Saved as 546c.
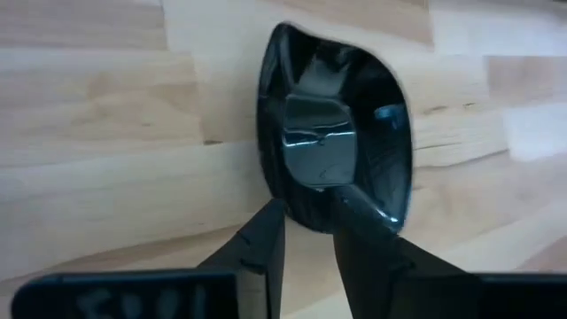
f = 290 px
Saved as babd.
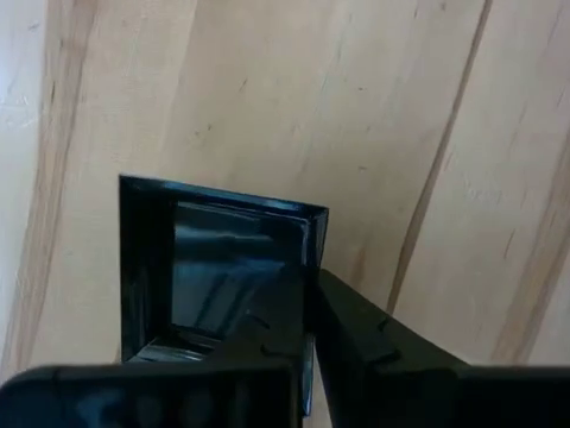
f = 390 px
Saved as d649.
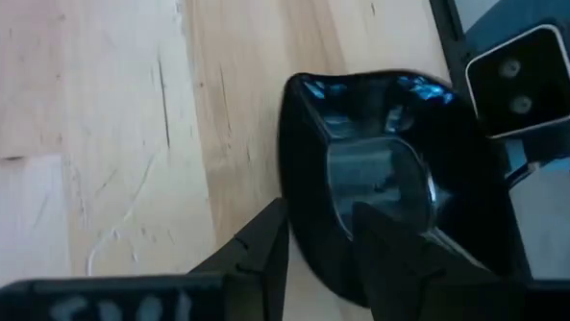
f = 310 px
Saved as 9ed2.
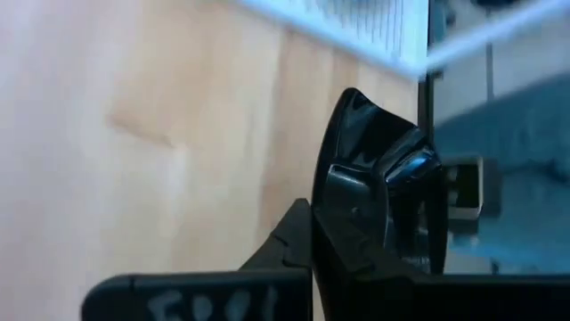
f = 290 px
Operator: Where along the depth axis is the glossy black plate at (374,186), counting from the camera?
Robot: 5 inches.
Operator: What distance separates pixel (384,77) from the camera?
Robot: 9 inches.
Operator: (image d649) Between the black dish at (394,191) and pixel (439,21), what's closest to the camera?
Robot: The black dish at (394,191).
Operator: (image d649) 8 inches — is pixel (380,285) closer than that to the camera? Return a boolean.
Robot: True
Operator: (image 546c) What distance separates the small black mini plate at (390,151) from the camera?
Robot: 5 inches.
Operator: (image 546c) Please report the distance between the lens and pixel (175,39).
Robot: 5 inches.
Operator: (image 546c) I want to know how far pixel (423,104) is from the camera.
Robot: 7 inches.
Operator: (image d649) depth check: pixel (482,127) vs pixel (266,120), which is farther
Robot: Pixel (482,127).
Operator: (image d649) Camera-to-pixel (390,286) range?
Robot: 3 inches.
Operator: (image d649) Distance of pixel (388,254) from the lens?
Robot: 3 inches.
